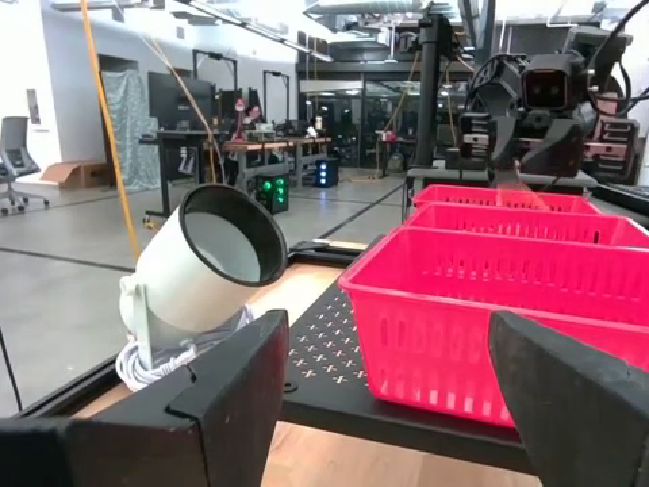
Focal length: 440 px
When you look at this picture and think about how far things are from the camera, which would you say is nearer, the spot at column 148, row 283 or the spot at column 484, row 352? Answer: The spot at column 484, row 352.
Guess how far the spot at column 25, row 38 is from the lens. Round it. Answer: 5.50 m.
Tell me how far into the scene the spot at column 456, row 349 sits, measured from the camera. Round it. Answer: 0.17 m.
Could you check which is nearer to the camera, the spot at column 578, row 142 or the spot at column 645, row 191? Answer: The spot at column 578, row 142.
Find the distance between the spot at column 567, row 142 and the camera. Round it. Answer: 0.41 m.
